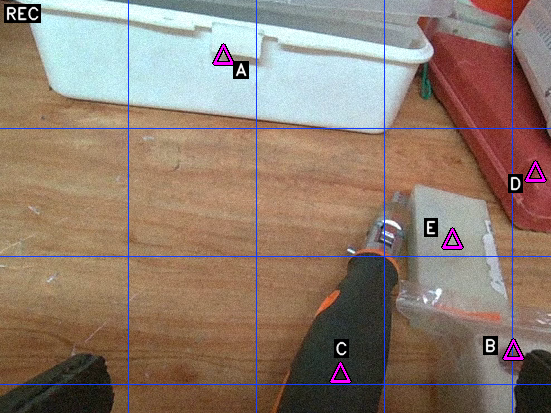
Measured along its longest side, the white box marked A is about 244 mm.
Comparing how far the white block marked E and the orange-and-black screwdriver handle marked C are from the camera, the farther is the white block.
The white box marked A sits 276 mm from the camera.
